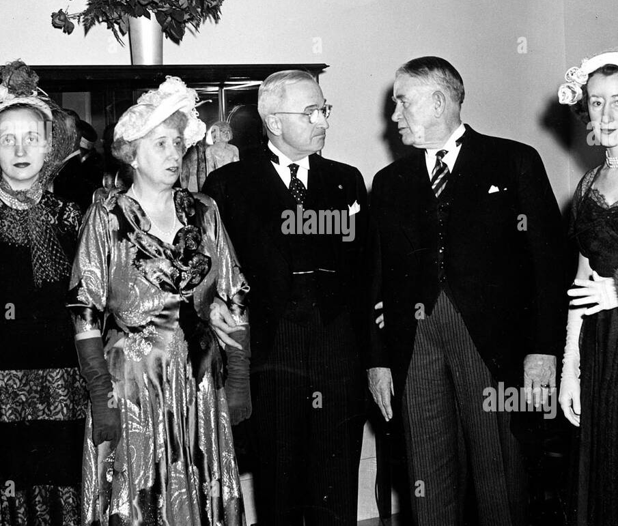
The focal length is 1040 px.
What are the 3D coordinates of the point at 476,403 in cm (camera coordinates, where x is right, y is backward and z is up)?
(53, -329, -44)

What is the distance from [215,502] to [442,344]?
864 millimetres

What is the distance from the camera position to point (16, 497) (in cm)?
322

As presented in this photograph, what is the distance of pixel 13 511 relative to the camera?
322 cm

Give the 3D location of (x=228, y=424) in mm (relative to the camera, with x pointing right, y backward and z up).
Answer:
(-252, -3272, -505)

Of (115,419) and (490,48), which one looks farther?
(490,48)

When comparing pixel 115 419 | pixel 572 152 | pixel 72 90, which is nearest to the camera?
pixel 115 419

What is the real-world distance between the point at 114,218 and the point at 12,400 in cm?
66

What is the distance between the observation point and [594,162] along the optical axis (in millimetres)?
5355

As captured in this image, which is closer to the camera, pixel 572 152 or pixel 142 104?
pixel 142 104

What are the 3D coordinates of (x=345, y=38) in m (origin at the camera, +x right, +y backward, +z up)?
(0.17, -4.84, 1.05)

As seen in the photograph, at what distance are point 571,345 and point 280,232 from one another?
40.2 inches

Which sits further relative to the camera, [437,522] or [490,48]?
[490,48]

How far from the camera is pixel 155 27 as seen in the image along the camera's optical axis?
13.5ft

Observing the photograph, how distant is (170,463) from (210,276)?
59 centimetres

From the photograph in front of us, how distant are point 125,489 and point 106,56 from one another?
6.41ft

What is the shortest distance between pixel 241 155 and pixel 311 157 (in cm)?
54

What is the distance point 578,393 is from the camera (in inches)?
129

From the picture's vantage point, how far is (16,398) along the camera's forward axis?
3.25 metres

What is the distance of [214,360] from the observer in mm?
3259

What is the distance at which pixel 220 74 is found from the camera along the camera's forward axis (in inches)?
157

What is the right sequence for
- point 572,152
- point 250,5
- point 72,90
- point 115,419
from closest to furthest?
point 115,419 < point 72,90 < point 250,5 < point 572,152

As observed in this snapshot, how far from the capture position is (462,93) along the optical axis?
11.3 ft
